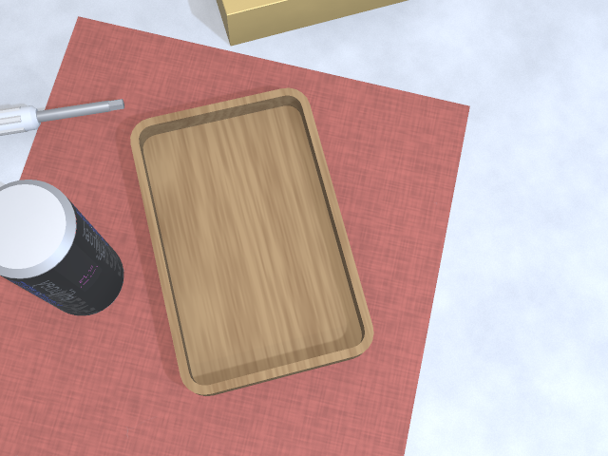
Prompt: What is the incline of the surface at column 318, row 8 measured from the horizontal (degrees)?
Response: 90 deg

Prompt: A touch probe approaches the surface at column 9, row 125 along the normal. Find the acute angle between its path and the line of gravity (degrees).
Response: 51 deg

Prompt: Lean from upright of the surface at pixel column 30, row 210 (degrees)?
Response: 90 deg

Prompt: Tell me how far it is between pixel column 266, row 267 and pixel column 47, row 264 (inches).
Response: 6.7 in

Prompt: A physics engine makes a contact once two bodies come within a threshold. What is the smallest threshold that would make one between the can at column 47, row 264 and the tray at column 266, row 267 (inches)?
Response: 0.9 in

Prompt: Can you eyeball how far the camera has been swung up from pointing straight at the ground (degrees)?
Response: 16 deg

